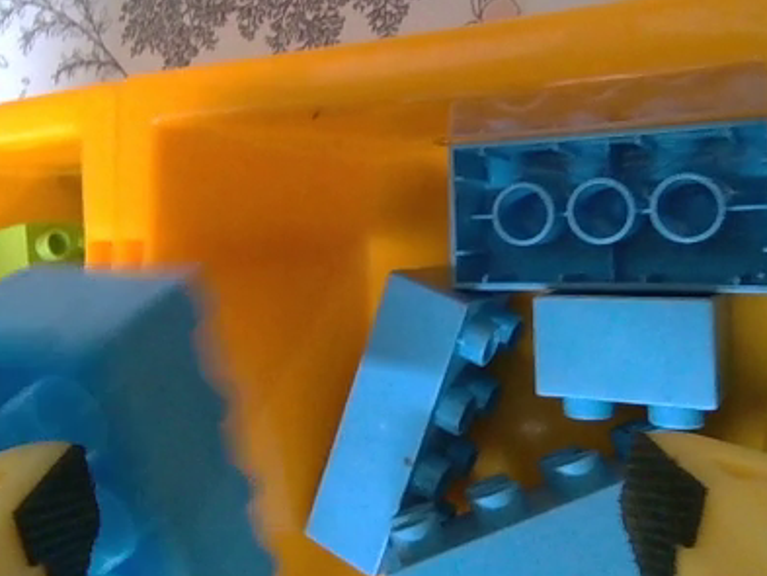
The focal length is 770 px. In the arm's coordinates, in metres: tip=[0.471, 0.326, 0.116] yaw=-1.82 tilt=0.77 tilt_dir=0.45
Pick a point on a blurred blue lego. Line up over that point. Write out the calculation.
Blurred blue lego: at (102, 420)
Where the gripper would land: (531, 399)
Gap right in the image ≈ -0.028 m
Gap up in the image ≈ 0.006 m (measured parallel to the ground, though from here the point appears below the landing spot)
Image right, in the arm's axes = (cos(yaw), sin(yaw)) = (cos(-1.82), sin(-1.82)) = (-0.247, -0.969)
Image up, in the arm's axes = (-sin(yaw), cos(yaw)) = (0.969, -0.247)
Move = gap right × image right + gap up × image up = -0.028 × (-0.247, -0.969) + 0.006 × (0.969, -0.247) = (0.013, 0.026) m
Goal = tip + move = (0.471, 0.326) + (0.013, 0.026) = (0.484, 0.352) m
Distance to move = √(0.013² + 0.026²) = 0.029 m
Lined up before moving (within 0.02 m)? 0.029 ≥ 0.02, so no
